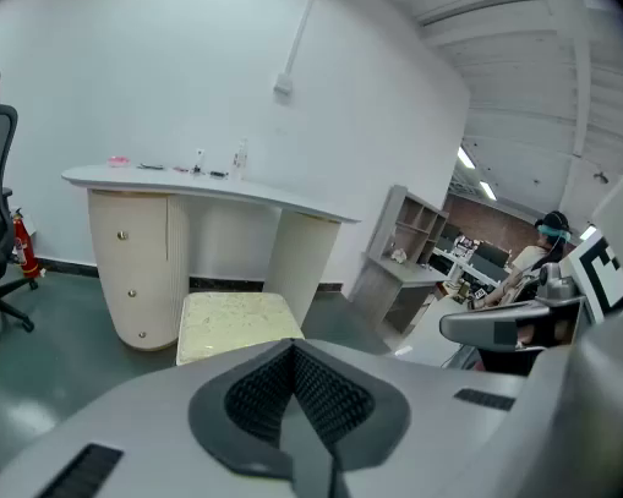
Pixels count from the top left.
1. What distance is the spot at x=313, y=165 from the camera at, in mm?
1047 millimeters.
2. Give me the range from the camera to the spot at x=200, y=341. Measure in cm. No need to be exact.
36 centimeters.
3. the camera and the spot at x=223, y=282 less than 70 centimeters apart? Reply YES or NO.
NO.
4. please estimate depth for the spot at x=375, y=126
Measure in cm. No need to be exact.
110 centimeters.
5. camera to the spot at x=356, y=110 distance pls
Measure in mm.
1006 millimeters.
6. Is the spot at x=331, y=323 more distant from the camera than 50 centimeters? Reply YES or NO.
YES.
